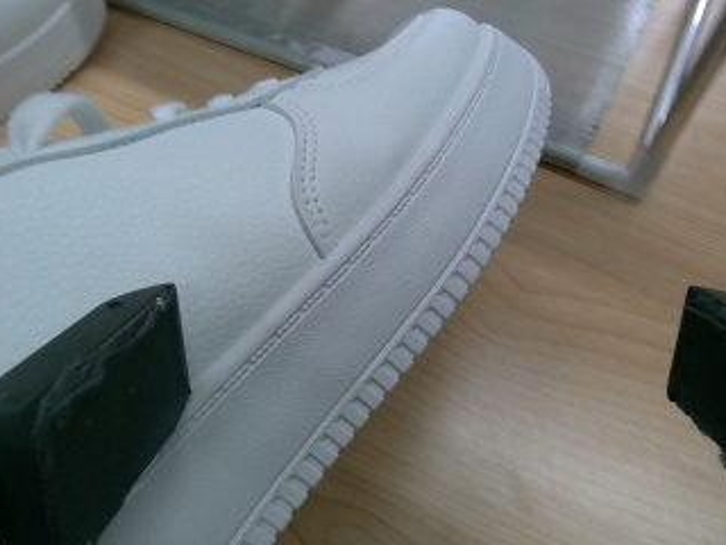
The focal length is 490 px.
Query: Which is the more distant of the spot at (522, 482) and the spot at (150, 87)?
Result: The spot at (150, 87).
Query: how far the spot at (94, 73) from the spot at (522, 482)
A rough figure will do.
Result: 32 centimeters.
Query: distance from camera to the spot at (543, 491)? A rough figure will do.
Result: 17 centimeters.
